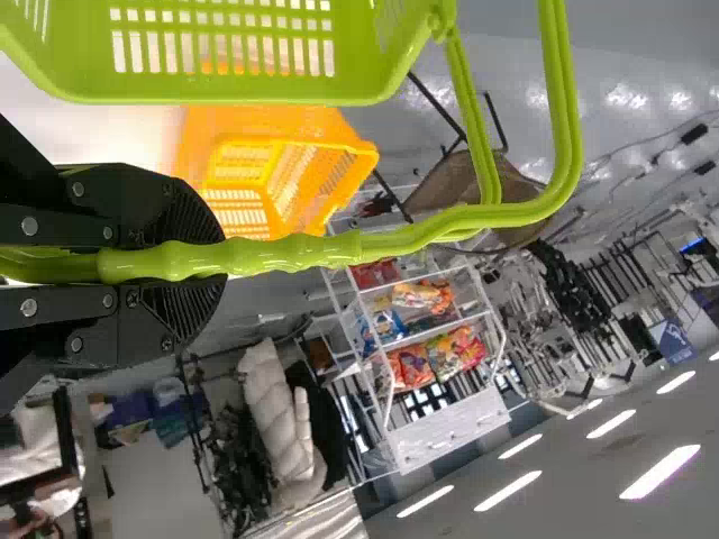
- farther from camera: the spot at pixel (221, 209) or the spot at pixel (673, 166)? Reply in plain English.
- I think the spot at pixel (673, 166).
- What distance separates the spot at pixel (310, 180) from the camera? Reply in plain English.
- It's 0.80 m away.
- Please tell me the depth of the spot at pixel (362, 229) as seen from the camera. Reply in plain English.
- 2.96 m from the camera.
